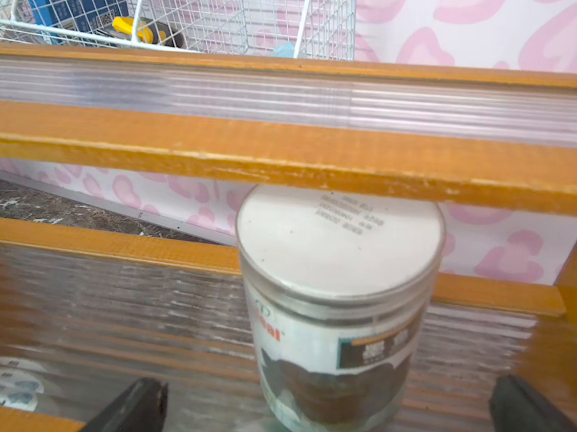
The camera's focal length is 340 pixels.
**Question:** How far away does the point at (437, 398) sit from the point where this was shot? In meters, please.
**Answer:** It's about 0.183 meters away.

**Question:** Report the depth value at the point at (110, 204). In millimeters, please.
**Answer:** It's 614 millimeters away.

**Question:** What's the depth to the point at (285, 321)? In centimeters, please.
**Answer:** Close to 12.8 centimeters.

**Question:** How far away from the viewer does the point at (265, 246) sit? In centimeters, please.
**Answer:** 13.0 centimeters.

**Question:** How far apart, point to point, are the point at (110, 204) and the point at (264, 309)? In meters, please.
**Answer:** Somewhere around 0.560 meters.

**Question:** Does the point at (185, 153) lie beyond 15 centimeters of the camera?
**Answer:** Nope.

